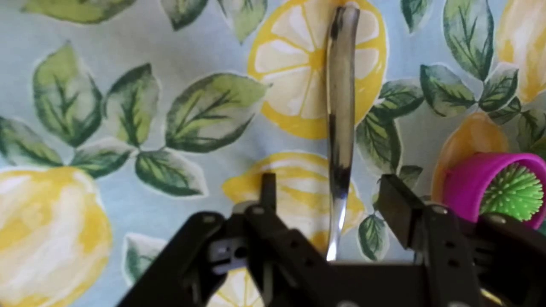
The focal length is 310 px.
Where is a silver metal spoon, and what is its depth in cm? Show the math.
Pixel: (340, 51)
Edges: (328, 133), (353, 134)
Size in the image = √((353 - 328)² + (134 - 133)²) = 25 px
Actual size ≈ 1.4 cm
Distance = focal length · actual size / size in the image = 310 · 1.4 / 25 = 17.4 cm
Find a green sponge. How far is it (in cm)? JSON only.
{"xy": [512, 196], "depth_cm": 18.0}
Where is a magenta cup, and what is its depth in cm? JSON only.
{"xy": [469, 178], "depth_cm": 18.0}
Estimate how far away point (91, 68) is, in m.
0.134
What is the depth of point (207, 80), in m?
0.148
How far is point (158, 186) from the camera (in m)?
0.153
